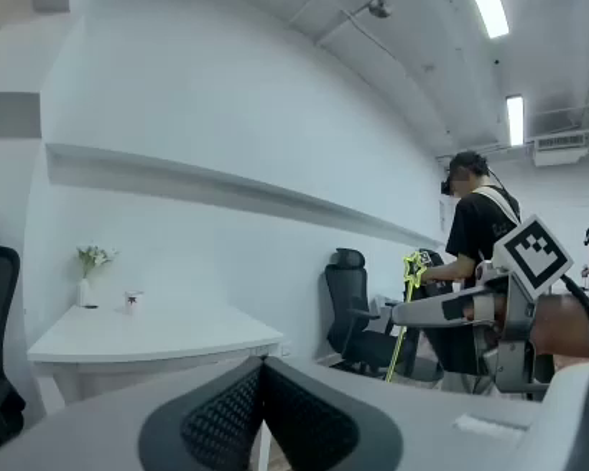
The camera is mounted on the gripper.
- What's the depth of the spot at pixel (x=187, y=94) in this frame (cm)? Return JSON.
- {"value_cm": 97.9}
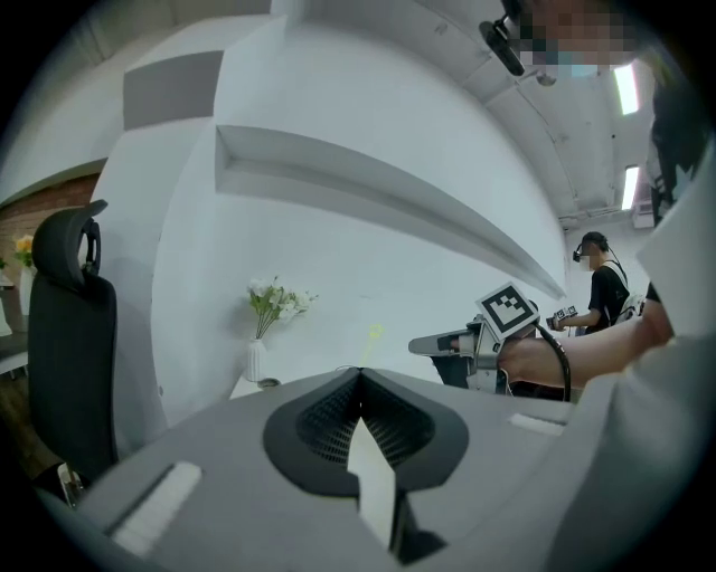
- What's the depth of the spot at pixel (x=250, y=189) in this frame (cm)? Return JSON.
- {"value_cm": 47.1}
